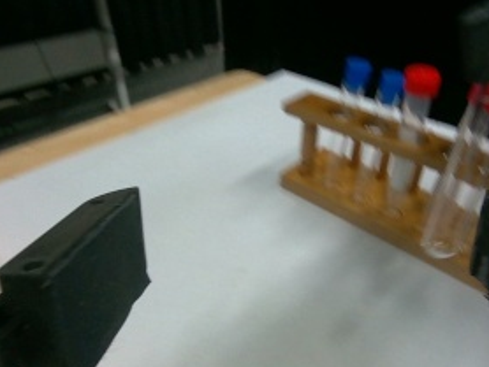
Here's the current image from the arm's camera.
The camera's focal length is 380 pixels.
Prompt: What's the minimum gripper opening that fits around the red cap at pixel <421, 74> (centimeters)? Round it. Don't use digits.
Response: two centimetres

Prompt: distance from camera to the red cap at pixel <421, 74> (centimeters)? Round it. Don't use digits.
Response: twenty-four centimetres

